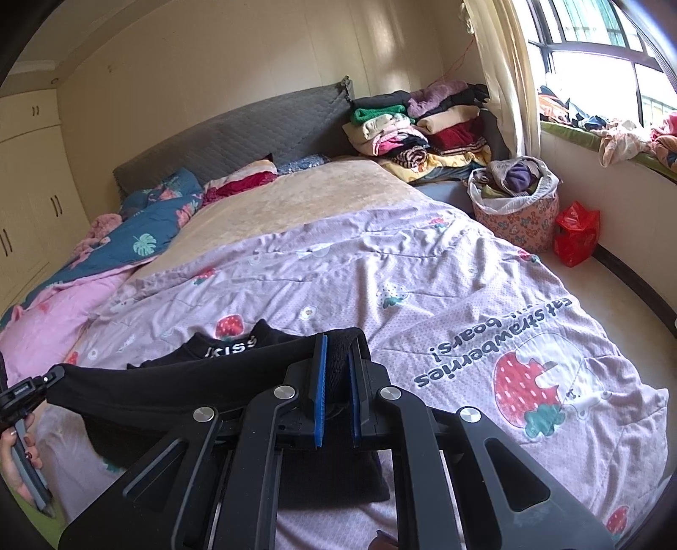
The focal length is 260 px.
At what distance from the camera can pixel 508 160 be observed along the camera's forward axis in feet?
3.93

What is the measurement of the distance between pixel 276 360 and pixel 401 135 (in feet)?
5.13

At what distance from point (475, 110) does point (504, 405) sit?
1829 mm

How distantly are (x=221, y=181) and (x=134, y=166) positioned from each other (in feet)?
3.28

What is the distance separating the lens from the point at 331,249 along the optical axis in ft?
1.90

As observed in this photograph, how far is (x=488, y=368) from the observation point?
25.7 centimetres

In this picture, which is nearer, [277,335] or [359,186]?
[277,335]

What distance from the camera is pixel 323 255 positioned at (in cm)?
57.1

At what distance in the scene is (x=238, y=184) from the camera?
1546 mm

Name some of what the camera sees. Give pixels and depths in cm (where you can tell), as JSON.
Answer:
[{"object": "red bag", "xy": [576, 233]}, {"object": "quilt", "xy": [423, 275], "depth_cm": 44.1}, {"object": "floral laundry basket", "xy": [516, 203], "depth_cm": 102.9}, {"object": "grey headboard", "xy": [220, 144], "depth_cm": 167.3}]

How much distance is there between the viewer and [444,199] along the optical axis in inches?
55.93

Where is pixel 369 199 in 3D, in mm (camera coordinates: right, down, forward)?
(112, -265, 851)

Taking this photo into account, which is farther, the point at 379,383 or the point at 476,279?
the point at 476,279

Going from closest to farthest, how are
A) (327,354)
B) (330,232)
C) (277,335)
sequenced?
(327,354)
(277,335)
(330,232)

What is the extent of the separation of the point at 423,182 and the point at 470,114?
64.3 cm

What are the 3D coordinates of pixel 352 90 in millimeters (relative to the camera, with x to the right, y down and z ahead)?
(129, -1452, 1638)

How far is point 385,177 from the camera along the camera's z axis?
104.3 cm

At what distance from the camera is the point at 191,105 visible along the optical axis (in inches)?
62.72
